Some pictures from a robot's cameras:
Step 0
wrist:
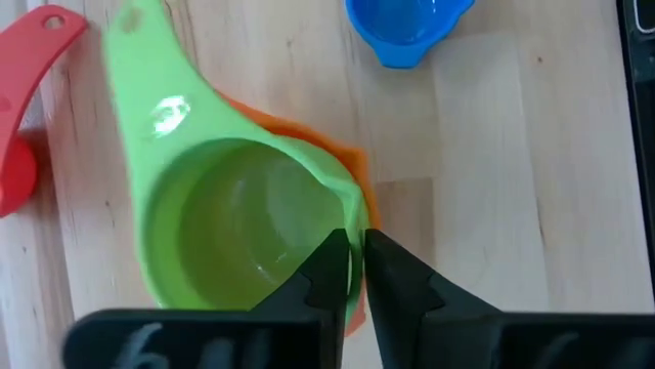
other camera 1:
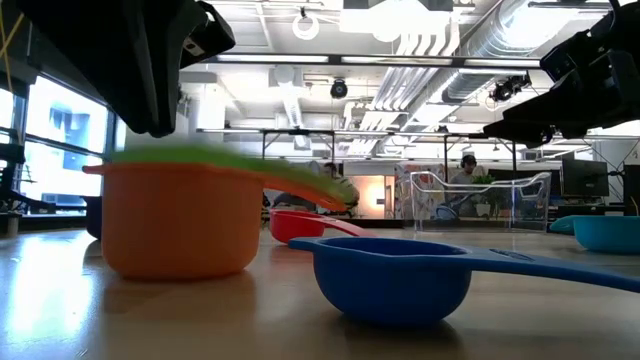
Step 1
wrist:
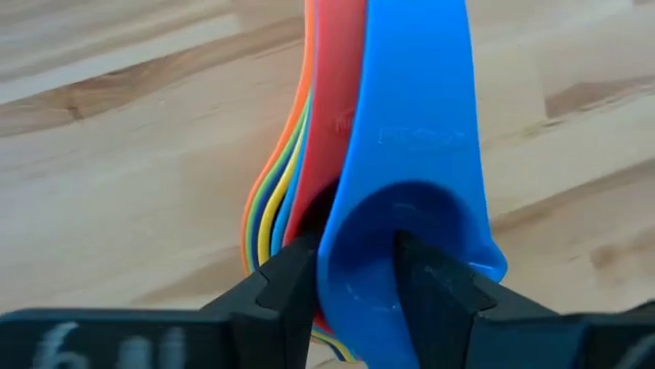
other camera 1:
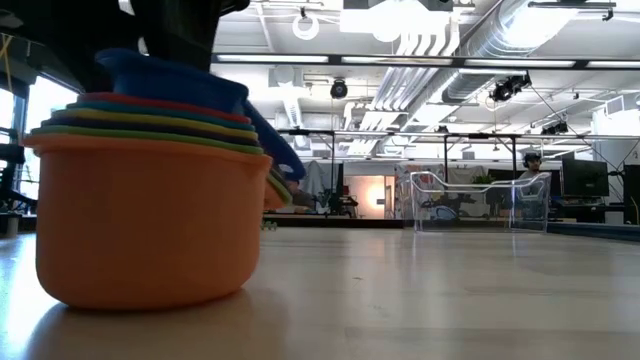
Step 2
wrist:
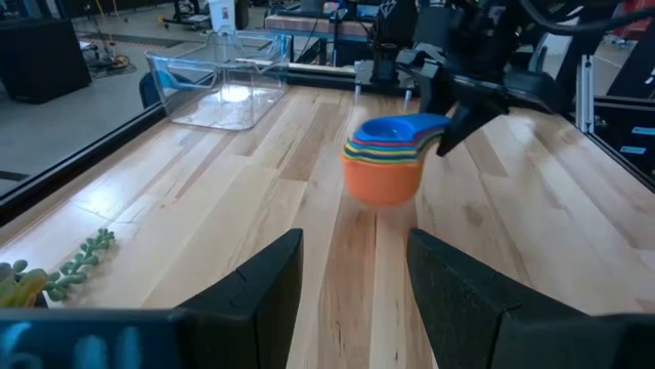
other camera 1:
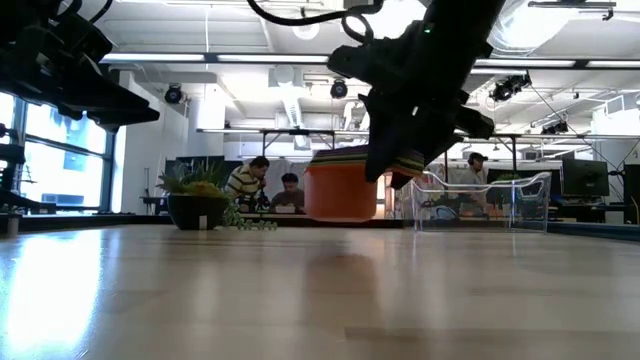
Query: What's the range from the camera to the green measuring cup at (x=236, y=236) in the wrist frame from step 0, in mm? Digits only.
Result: 139
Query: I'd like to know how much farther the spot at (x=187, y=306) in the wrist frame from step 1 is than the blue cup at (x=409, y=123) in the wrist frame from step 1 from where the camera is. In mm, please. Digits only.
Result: 78
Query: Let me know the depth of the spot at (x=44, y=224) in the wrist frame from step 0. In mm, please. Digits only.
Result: 192
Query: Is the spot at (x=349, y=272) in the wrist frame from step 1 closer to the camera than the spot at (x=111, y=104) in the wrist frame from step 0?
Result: yep
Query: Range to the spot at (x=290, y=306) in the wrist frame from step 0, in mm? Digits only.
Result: 59
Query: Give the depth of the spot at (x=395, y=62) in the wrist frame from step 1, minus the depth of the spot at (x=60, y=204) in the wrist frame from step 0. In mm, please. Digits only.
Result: -100
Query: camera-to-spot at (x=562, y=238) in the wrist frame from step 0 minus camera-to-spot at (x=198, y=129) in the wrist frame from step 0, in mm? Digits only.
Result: 64
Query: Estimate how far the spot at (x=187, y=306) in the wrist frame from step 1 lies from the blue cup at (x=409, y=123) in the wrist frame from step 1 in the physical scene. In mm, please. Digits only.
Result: 147
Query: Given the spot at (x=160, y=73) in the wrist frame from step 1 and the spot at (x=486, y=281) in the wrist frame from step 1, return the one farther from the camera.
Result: spot at (x=160, y=73) in the wrist frame from step 1
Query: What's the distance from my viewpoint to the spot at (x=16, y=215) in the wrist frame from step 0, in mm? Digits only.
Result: 193
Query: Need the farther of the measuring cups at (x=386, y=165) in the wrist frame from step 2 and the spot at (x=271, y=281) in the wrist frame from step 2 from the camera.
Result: measuring cups at (x=386, y=165) in the wrist frame from step 2
